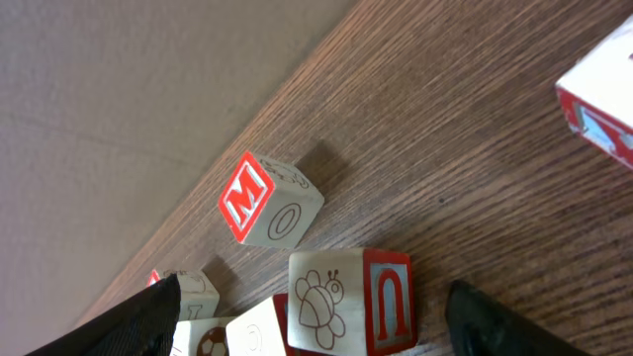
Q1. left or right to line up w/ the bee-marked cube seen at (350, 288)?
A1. right

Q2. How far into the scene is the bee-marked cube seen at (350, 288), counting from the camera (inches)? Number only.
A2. 3.6

